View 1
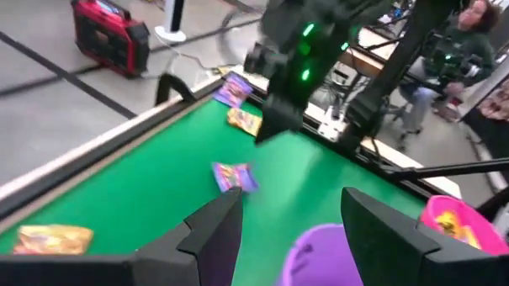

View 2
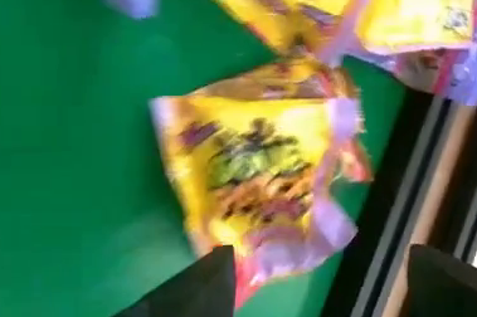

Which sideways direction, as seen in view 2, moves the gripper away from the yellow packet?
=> left
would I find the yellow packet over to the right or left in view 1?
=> left
